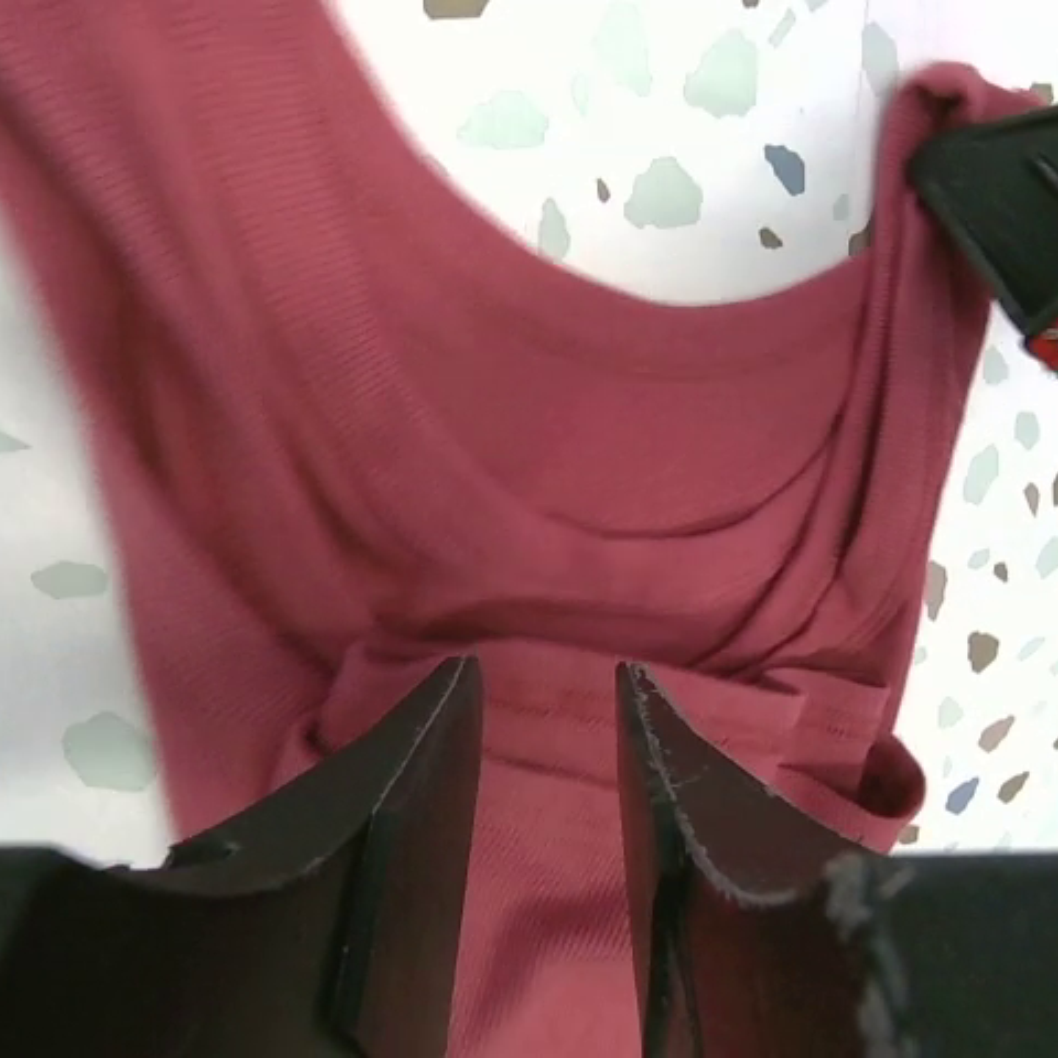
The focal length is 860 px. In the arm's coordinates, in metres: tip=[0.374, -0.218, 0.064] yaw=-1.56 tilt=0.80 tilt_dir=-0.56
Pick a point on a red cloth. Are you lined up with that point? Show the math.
Red cloth: at (391, 441)
Where the gripper would land if lowered vertically: (446, 610)
Gap right in the picture ~ -0.011 m
Gap up in the picture ~ 0.037 m
Picture right, in the arm's axes = (cos(yaw), sin(yaw)) = (cos(-1.56), sin(-1.56)) = (0.011, -1.000)
Picture up, in the arm's axes = (-sin(yaw), cos(yaw)) = (1.000, 0.011)
Move = gap right * picture right + gap up * picture up = -0.011 * (0.011, -1.000) + 0.037 * (1.000, 0.011) = (0.037, 0.011) m
Goal = tip + move = (0.374, -0.218) + (0.037, 0.011) = (0.411, -0.207) m
Length of the move = sqrt(0.037**2 + 0.011**2) = 0.039 m
Lined up (within 0.02 m)? 0.039 >= 0.02, so no
